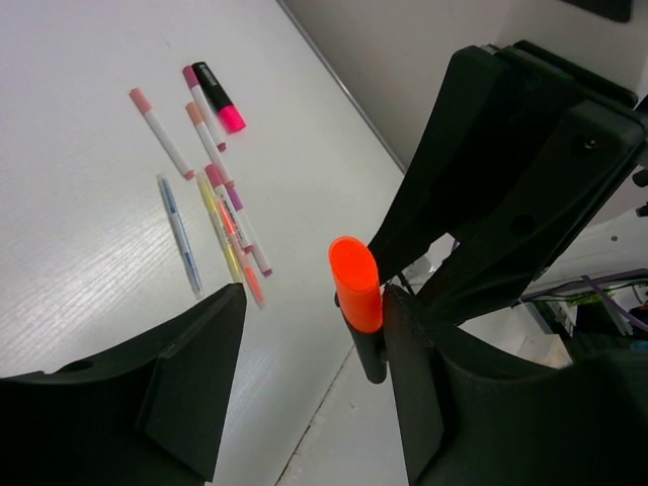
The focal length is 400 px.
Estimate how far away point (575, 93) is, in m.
0.14
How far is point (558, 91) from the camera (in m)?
0.14
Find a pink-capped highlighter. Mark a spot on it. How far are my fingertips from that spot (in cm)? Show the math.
Where the fingertips would meet: at (309, 292), depth ≈ 14.9 cm
Pink-capped highlighter: at (217, 96), depth ≈ 53.6 cm
Forward = object depth − fingertip depth = 53.6 − 14.9 = 38.7 cm
Right of the fingertips ≈ -14.3 cm
Down from the fingertips ≈ -21.8 cm
Total distance = √(forward² + right² + down²) = √(38.7² + (-14.3)² + (-21.8)²) = 46.7 cm
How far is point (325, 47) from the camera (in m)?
0.80
